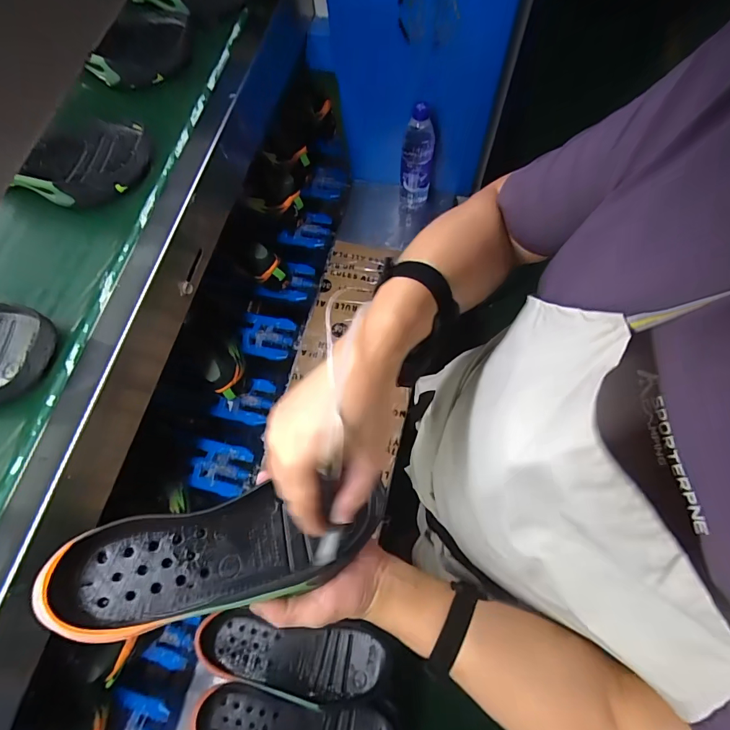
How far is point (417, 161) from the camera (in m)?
0.791
